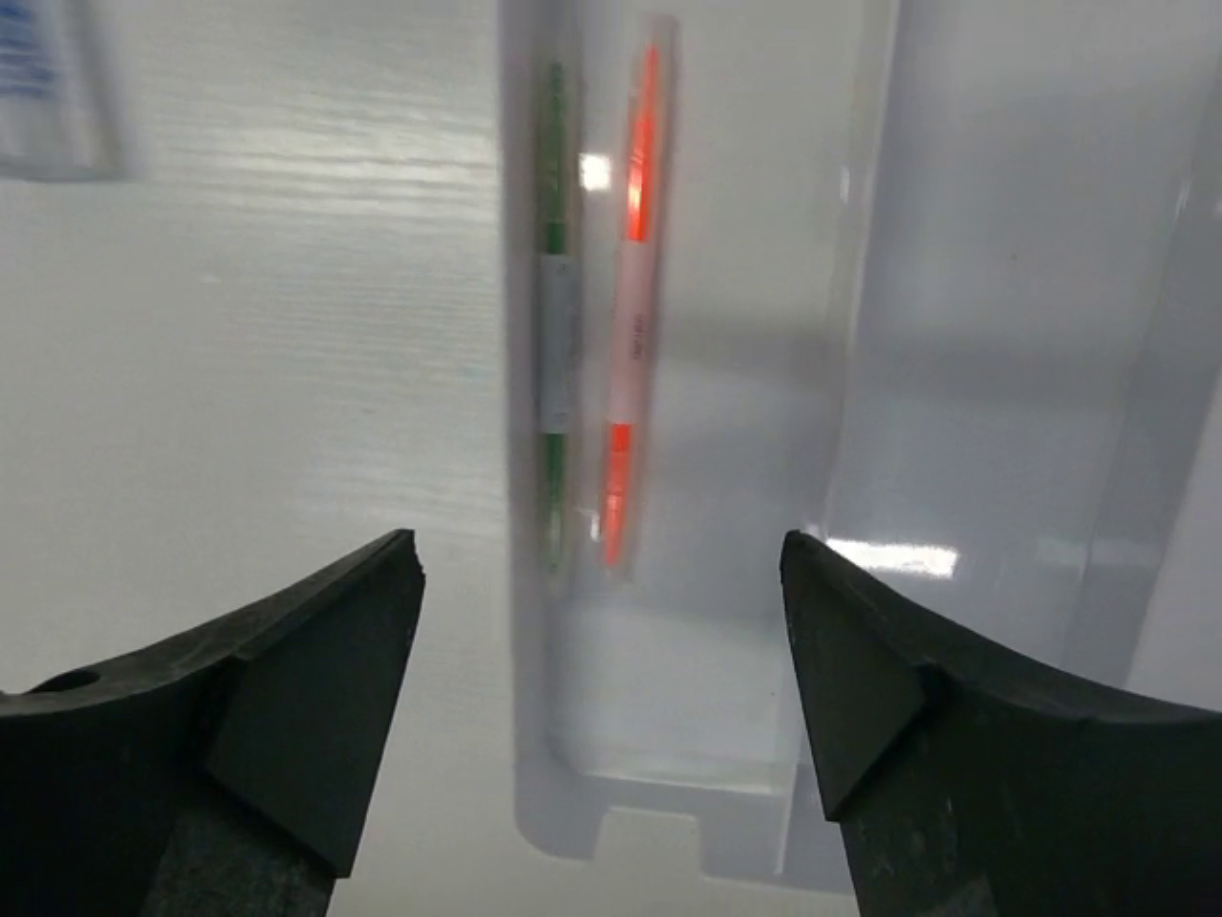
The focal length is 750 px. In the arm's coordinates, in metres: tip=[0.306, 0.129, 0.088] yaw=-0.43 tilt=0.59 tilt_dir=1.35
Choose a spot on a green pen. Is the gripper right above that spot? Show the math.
Green pen: pixel (554, 344)
Going straight down, the gripper lands at: (641, 449)
Gap right in the picture ~ -0.023 m
Gap up in the picture ~ 0.030 m
Picture right, in the arm's axes = (cos(yaw), sin(yaw)) = (cos(-0.43), sin(-0.43)) = (0.909, -0.417)
Picture up, in the arm's axes = (-sin(yaw), cos(yaw)) = (0.417, 0.909)
Move = gap right * picture right + gap up * picture up = -0.023 * (0.909, -0.417) + 0.030 * (0.417, 0.909) = (-0.008, 0.037) m
New position = tip + move = (0.306, 0.129) + (-0.008, 0.037) = (0.298, 0.166) m
Distance to move = sqrt((-0.008)**2 + 0.037**2) = 0.038 m
Lined up (within 0.02 m)? 0.038 >= 0.02, so no
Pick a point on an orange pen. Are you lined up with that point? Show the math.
Orange pen: pixel (631, 325)
Going straight down, the gripper lands at: (641, 449)
Gap right in the picture ~ -0.002 m
Gap up in the picture ~ 0.035 m
Picture right, in the arm's axes = (cos(yaw), sin(yaw)) = (cos(-0.43), sin(-0.43)) = (0.909, -0.417)
Picture up, in the arm's axes = (-sin(yaw), cos(yaw)) = (0.417, 0.909)
Move = gap right * picture right + gap up * picture up = -0.002 * (0.909, -0.417) + 0.035 * (0.417, 0.909) = (0.013, 0.033) m
New position = tip + move = (0.306, 0.129) + (0.013, 0.033) = (0.319, 0.162) m
Distance to move = sqrt(0.013**2 + 0.033**2) = 0.035 m
Lined up (within 0.02 m)? 0.035 >= 0.02, so no
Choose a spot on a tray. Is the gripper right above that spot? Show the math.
Tray: pixel (993, 287)
Going straight down, the gripper lands at: (641, 449)
Gap right in the picture ~ 0.091 m
Gap up in the picture ~ 0.047 m
Picture right, in the arm's axes = (cos(yaw), sin(yaw)) = (cos(-0.43), sin(-0.43)) = (0.909, -0.417)
Picture up, in the arm's axes = (-sin(yaw), cos(yaw)) = (0.417, 0.909)
Move = gap right * picture right + gap up * picture up = 0.091 * (0.909, -0.417) + 0.047 * (0.417, 0.909) = (0.102, 0.005) m
New position = tip + move = (0.306, 0.129) + (0.102, 0.005) = (0.408, 0.134) m
Distance to move = sqrt(0.102**2 + 0.005**2) = 0.102 m
Lined up (within 0.02 m)? 0.102 >= 0.02, so no
